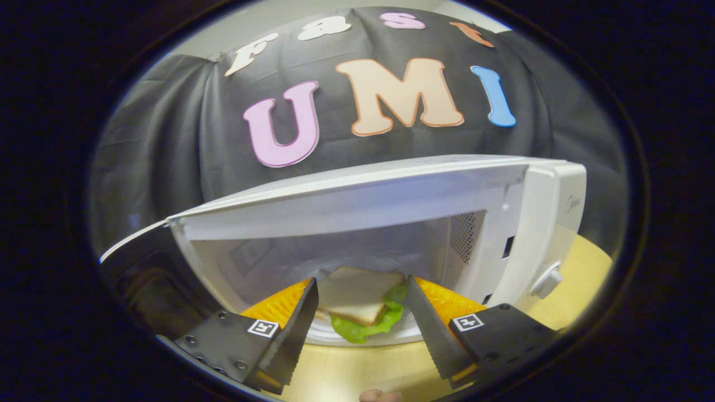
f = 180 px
<question>Work out how far the spot at x=434, y=317 is from the camera's viewpoint.</question>
<answer>7.4 cm.</answer>
<question>what is distance of the spot at x=472, y=230 to the camera</question>
<answer>12.6 cm.</answer>
<question>Could you check which is nearer to the camera, the spot at x=268, y=319 or the spot at x=379, y=138?</question>
<answer>The spot at x=268, y=319.</answer>
